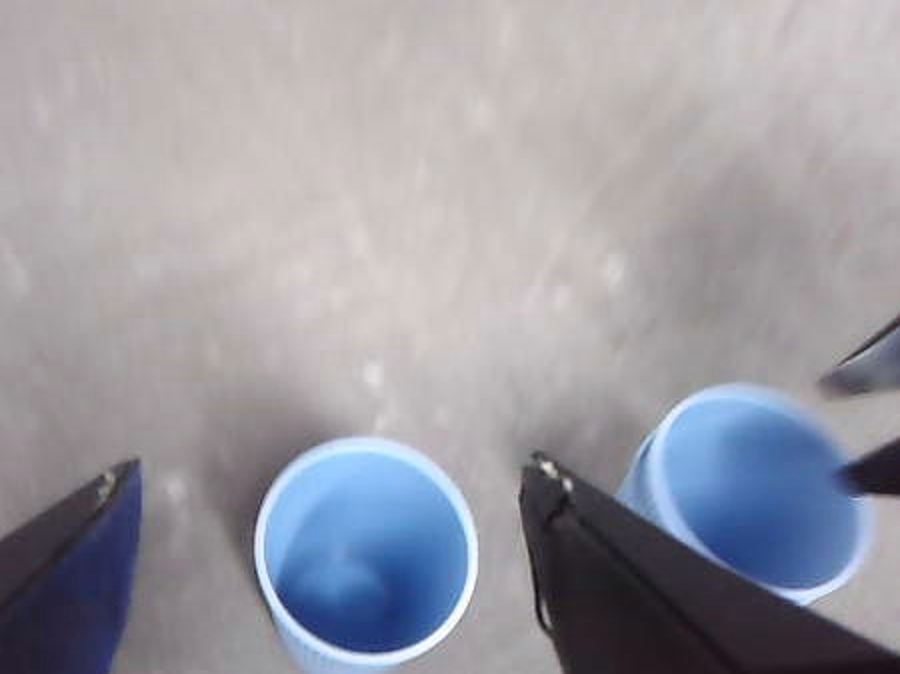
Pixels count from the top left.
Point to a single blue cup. 365,553
